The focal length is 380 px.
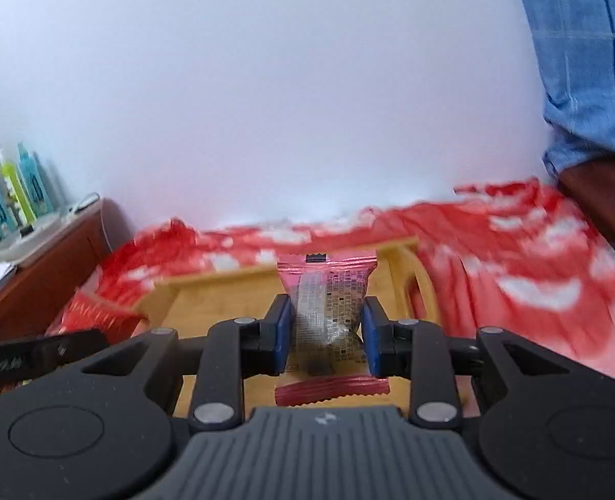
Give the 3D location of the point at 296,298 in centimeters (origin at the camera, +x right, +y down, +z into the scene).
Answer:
(-0.4, 1.8, 14.0)

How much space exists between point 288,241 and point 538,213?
16.18 inches

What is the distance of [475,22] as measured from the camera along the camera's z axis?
1.728 ft

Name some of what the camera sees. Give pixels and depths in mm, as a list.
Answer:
- small pink snack packet (329, 310): 138 mm

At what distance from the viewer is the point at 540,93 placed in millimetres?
563

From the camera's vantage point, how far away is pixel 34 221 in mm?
708

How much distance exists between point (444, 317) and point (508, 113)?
1.479ft

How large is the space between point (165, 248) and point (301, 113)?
0.388m

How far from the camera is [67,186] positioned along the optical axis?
829 mm

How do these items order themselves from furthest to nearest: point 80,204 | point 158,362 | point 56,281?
1. point 80,204
2. point 56,281
3. point 158,362

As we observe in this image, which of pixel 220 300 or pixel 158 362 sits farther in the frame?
pixel 220 300

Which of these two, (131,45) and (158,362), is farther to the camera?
(131,45)

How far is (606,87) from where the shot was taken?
0.458 meters

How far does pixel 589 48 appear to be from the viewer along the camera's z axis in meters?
0.437

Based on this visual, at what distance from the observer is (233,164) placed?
0.734 metres

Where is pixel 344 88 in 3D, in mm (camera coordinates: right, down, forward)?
(64, -281, 629)

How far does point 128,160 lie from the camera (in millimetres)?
768

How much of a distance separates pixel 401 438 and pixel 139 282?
0.649 meters
